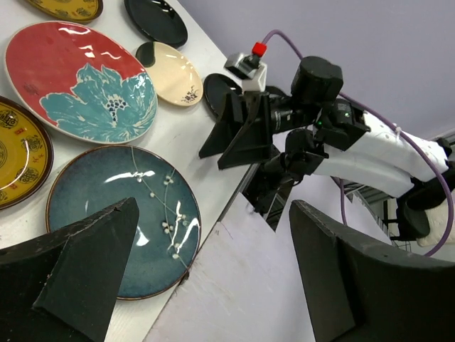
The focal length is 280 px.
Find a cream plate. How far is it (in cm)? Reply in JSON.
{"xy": [175, 80], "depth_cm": 57.8}
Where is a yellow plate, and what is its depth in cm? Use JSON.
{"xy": [25, 145], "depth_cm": 34.2}
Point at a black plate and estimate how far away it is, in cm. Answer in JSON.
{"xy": [153, 17], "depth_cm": 60.8}
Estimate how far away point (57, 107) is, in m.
0.38
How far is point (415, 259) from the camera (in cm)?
6.8
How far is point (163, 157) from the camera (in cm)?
48.0
